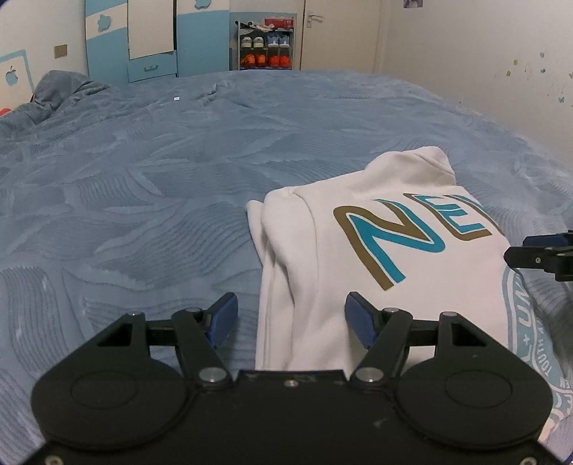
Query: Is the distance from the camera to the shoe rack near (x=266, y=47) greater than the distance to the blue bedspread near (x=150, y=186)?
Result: Yes
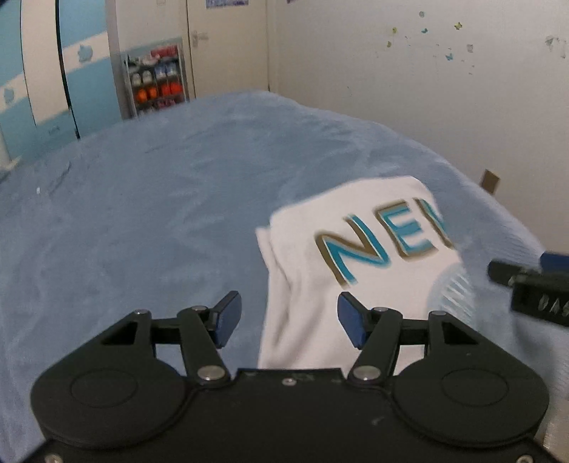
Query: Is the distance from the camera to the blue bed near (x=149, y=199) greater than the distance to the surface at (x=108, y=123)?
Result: No
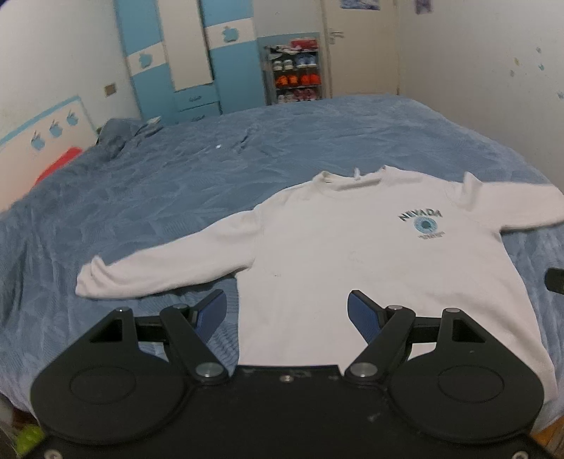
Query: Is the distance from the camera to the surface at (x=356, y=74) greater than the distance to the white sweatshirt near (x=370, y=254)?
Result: Yes
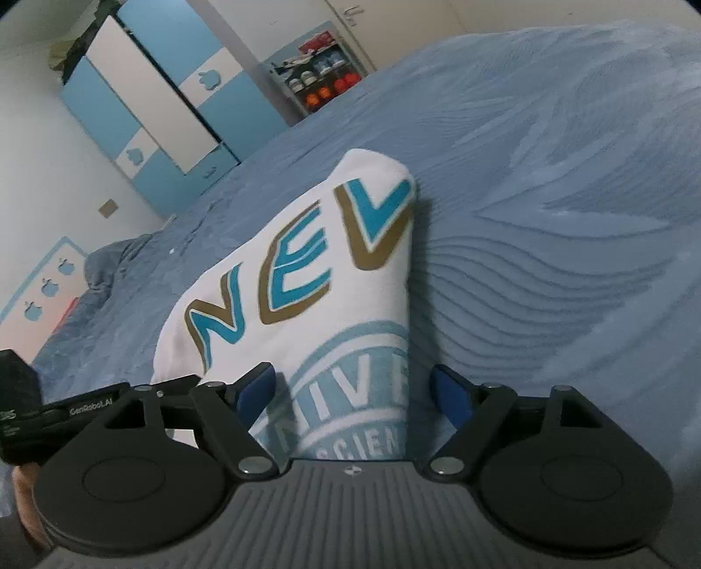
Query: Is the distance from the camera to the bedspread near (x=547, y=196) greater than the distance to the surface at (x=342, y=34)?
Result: No
